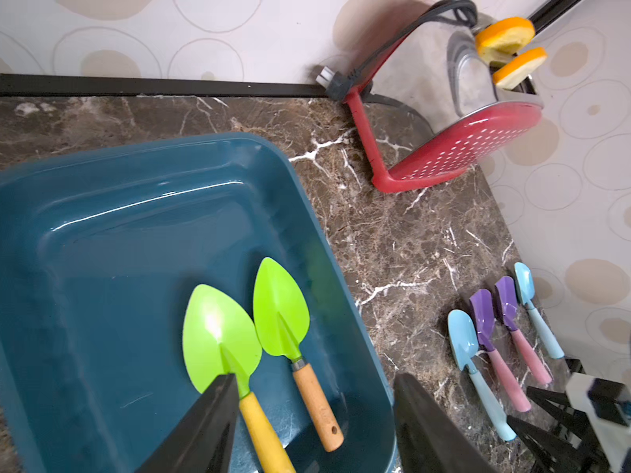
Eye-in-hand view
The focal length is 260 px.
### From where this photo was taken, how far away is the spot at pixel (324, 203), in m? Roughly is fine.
Close to 0.40 m.

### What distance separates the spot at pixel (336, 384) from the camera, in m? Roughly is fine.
0.32 m from the camera.

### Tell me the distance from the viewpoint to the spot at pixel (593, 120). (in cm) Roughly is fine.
Maybe 56 cm.

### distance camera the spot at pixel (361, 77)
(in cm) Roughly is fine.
Approximately 41 cm.

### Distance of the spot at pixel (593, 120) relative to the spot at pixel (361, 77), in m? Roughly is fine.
approx 0.53 m

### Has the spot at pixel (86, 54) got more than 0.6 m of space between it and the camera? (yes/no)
no

